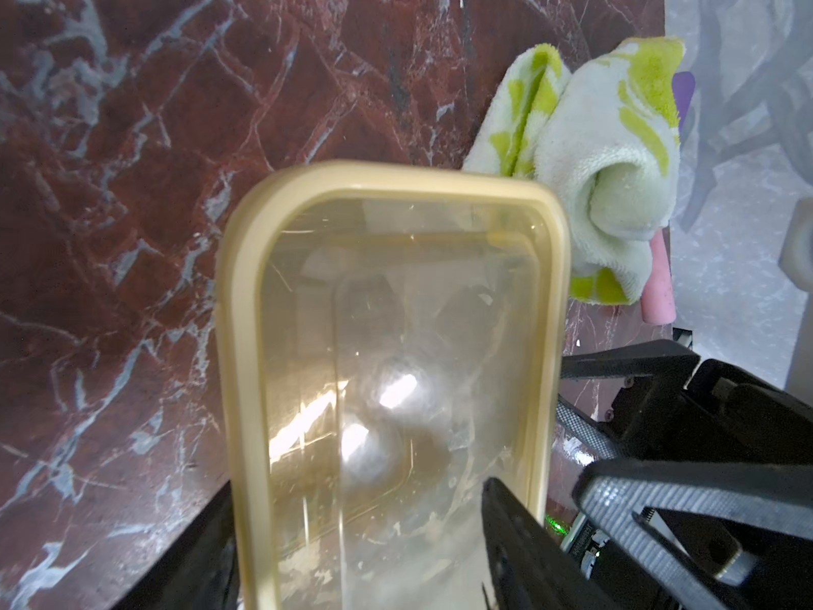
Relative to my gripper, is the green-and-white towel at x=613, y=157 on the left or the right? -> Should be right.
how far till the fingertips are even with the red marble at x=42, y=237 -> Around 0.03 meters to go.
Along the hand's up/down axis, how far is the green-and-white towel at x=613, y=157 from the gripper's pointing line? -> 0.07 meters up in the tool frame.
What's the camera depth reading for the green-and-white towel at x=613, y=157? -> I'd estimate 0.15 meters.
Tell me whether the hand should shift up or down, as the wrist camera sees it, to point at the red marble at x=42, y=237. -> Go up to aim at the red marble at x=42, y=237.
how far is the red marble at x=42, y=237 off the gripper centerline, left or right? -> Maybe 0.10 meters to the left.
